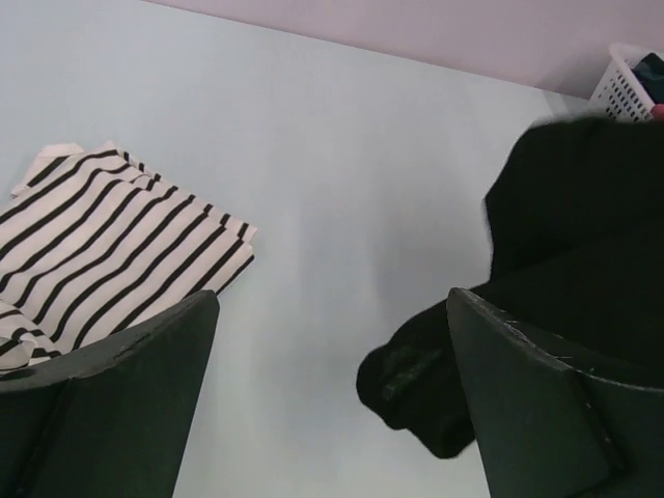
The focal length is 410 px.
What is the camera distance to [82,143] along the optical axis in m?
0.369

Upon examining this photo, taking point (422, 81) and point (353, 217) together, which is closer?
point (353, 217)

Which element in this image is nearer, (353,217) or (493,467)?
(493,467)

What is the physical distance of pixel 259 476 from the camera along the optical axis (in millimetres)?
280

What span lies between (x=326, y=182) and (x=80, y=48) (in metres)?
0.297

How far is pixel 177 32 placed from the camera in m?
0.483

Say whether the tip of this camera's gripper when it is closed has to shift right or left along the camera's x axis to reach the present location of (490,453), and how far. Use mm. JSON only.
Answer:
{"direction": "right", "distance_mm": 44}

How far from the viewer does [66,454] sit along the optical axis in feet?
0.221

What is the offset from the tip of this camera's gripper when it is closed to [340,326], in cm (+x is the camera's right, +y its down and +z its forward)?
(0.6, 4.7, 20.4)

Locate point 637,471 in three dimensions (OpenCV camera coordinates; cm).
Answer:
(4.6, 3.3, 6.1)

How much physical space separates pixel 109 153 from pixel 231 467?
0.905 ft

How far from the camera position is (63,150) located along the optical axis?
1.107ft

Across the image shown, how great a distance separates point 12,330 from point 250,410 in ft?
0.520

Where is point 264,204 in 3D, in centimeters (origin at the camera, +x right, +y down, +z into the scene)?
(-6.9, -4.6, 39.4)

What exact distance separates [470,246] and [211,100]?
32.7 cm

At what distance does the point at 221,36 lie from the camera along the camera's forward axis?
1.645 feet

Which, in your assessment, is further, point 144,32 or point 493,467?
point 144,32

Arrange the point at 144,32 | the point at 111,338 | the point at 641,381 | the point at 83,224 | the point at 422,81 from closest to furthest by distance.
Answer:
the point at 641,381 → the point at 111,338 → the point at 83,224 → the point at 144,32 → the point at 422,81

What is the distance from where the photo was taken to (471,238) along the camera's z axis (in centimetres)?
45.2

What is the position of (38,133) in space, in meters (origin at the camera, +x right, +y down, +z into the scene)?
(-0.267, -0.107, 0.361)

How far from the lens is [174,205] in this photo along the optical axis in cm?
33.4

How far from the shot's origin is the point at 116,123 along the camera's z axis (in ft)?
1.283

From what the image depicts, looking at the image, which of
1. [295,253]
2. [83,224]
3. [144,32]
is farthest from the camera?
[144,32]

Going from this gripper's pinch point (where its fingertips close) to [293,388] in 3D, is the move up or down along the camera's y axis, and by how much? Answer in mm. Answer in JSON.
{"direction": "down", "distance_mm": 89}

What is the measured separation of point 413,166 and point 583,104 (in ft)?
1.382

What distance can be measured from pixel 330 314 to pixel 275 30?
0.404 metres

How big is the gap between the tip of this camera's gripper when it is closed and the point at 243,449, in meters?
0.193
